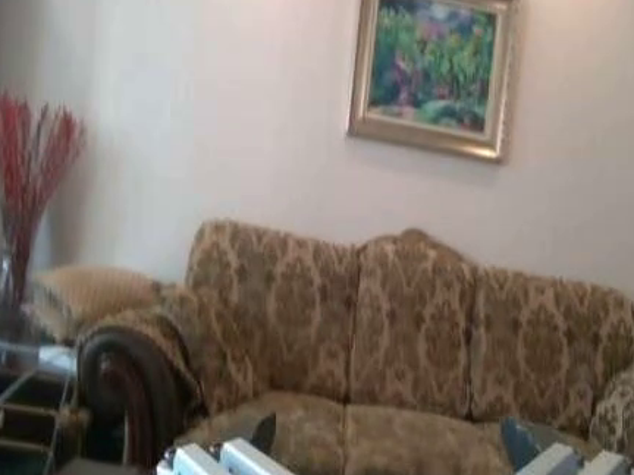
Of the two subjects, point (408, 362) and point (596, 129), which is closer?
point (408, 362)

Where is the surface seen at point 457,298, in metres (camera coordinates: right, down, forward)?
(0.618, 0.199, 2.038)

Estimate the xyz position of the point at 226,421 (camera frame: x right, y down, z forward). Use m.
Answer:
(-0.278, 0.433, 1.510)

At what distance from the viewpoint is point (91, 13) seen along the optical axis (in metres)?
2.443

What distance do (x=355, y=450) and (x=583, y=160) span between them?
1670 mm

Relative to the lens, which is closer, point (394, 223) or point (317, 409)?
point (317, 409)

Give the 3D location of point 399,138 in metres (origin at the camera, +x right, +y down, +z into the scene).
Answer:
(0.415, -0.366, 2.347)

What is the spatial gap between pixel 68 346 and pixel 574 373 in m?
1.993

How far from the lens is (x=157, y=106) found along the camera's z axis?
7.920 ft

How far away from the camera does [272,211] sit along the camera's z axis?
2373 mm

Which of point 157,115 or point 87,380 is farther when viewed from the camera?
point 157,115

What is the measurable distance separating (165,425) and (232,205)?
1.056m

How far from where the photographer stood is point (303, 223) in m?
2.364

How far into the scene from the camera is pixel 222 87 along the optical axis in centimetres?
240.0

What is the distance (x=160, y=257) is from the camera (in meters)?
2.395

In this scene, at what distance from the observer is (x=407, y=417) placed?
5.795ft

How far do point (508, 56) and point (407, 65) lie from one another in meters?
0.505

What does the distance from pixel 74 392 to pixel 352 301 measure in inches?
41.60

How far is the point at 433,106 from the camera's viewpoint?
2341 mm

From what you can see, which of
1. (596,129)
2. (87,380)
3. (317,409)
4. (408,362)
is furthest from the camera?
(596,129)

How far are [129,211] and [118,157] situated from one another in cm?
20.4

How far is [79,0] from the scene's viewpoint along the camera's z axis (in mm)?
2448

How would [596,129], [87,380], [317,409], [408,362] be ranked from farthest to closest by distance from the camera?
1. [596,129]
2. [408,362]
3. [317,409]
4. [87,380]
